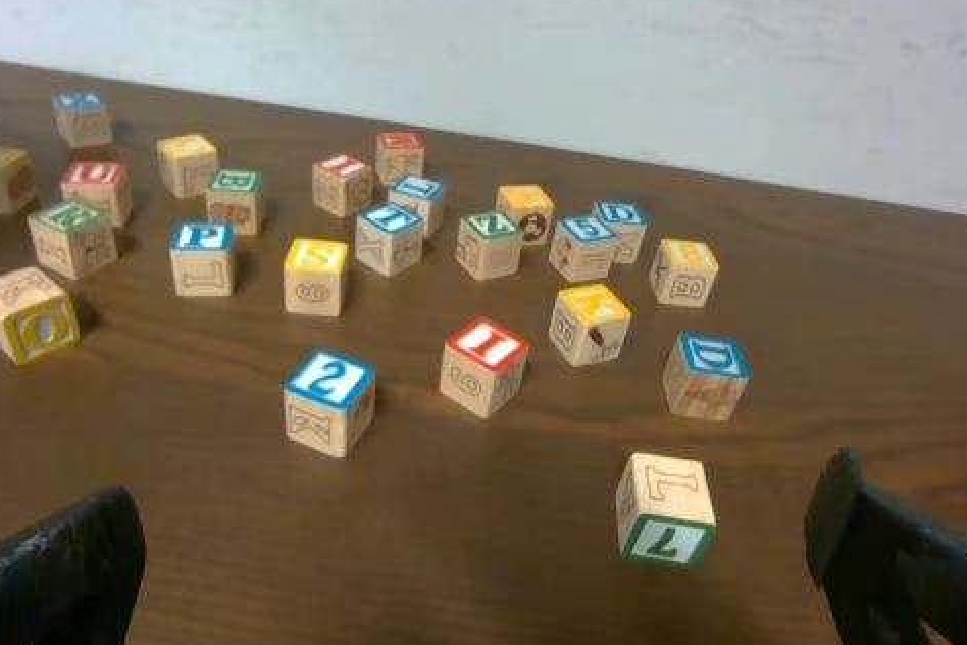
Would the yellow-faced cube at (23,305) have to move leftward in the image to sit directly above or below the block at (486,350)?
no
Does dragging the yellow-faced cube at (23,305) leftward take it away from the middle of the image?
yes
